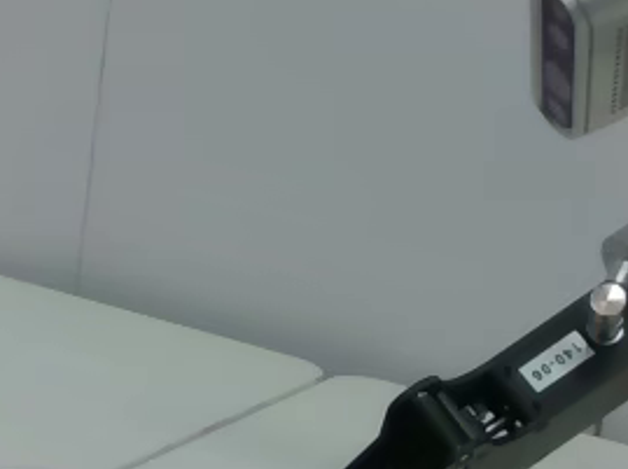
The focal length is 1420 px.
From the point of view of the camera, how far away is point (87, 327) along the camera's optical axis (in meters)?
0.933

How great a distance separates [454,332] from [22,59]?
0.365 metres

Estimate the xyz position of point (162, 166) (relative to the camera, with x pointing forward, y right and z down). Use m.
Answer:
(0.982, -0.105, -0.047)

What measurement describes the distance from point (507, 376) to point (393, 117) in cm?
44.9

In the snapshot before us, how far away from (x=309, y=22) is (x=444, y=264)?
0.179m

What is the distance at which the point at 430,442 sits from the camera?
0.475 metres

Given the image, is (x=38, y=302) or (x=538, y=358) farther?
(x=38, y=302)

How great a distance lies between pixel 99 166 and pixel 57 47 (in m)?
0.090

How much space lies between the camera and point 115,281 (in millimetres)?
1007

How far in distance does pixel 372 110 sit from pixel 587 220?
0.494ft

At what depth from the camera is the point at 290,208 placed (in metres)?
0.950

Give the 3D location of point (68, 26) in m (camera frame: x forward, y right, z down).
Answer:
(0.994, -0.172, -0.147)

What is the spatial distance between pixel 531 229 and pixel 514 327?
62 millimetres

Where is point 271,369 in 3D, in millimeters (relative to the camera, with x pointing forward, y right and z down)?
(901, -26, 86)

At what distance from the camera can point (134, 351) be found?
0.894 m

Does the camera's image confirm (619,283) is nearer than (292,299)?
Yes

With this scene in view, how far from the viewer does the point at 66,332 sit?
911mm

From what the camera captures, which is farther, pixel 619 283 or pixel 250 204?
pixel 250 204

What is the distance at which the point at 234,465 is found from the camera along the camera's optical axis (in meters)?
0.718

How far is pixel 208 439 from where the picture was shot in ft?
2.458

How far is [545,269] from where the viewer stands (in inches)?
35.10
